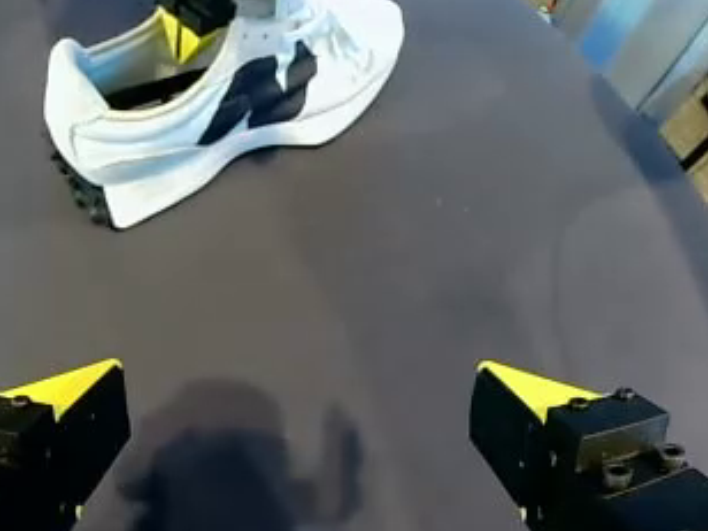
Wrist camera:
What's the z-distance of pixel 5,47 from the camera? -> 0.332 meters
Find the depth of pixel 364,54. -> 0.335 meters
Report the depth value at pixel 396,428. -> 0.286 meters
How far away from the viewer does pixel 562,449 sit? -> 0.074 meters
